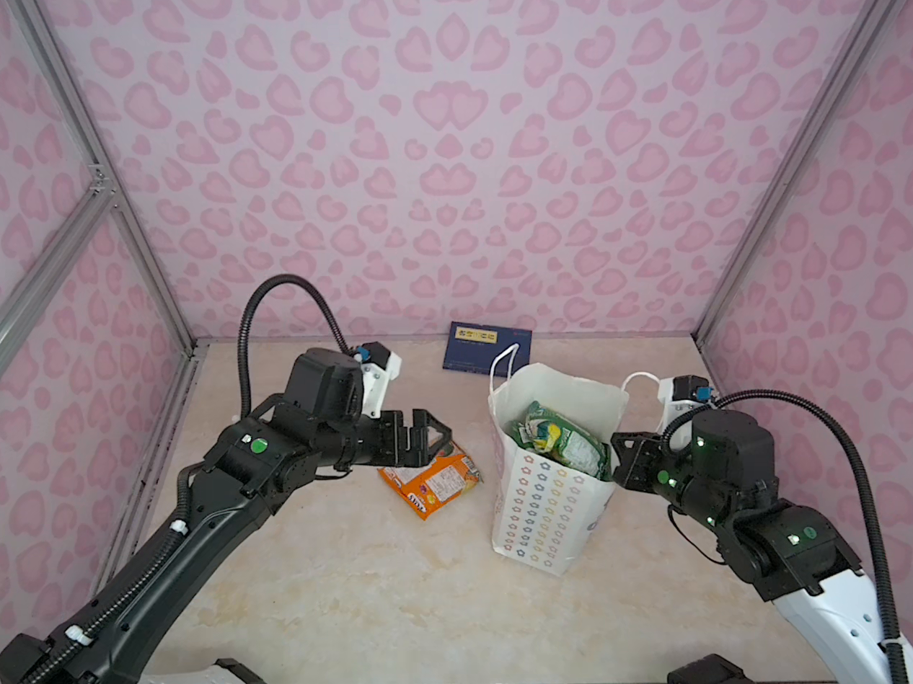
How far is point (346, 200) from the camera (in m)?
1.005
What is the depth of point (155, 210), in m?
1.008
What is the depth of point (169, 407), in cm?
116.3
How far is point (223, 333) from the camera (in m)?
1.253
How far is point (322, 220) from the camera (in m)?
1.037
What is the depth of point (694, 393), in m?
0.617
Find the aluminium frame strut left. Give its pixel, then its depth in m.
(96, 205), 0.882 m
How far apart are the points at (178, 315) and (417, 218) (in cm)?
57.1
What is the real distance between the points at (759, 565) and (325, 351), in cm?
45.2
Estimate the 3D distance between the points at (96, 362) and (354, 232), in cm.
52.1
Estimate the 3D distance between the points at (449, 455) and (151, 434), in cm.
62.0
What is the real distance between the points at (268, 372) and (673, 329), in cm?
93.8
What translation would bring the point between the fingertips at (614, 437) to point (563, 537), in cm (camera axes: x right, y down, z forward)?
-4.9, 15.6, 7.1
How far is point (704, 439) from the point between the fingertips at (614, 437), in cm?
20.6
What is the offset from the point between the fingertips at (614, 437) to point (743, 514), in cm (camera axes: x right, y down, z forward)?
4.4, 5.3, -21.6
